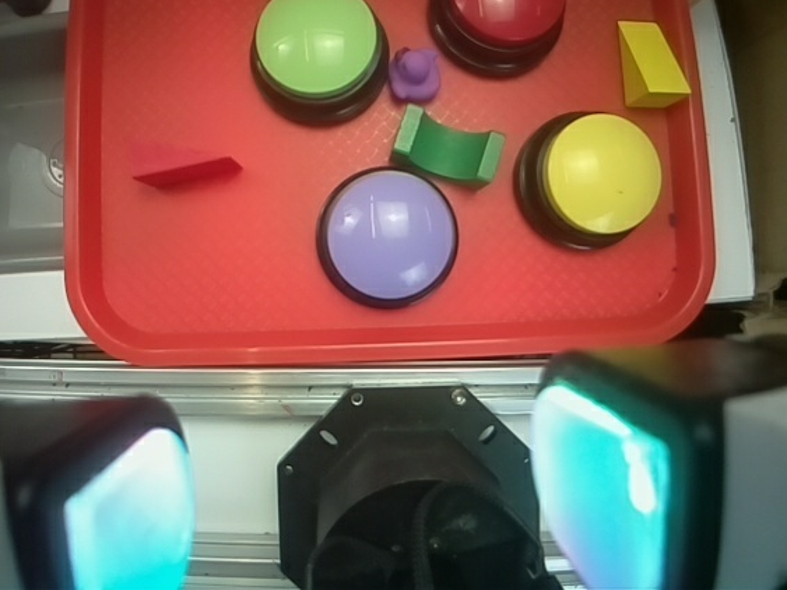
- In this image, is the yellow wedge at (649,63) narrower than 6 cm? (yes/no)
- yes
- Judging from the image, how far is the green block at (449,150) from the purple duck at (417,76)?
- 5.0 cm
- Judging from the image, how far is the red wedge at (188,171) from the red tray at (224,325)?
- 9.8 cm
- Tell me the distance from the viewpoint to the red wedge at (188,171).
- 27.6 cm
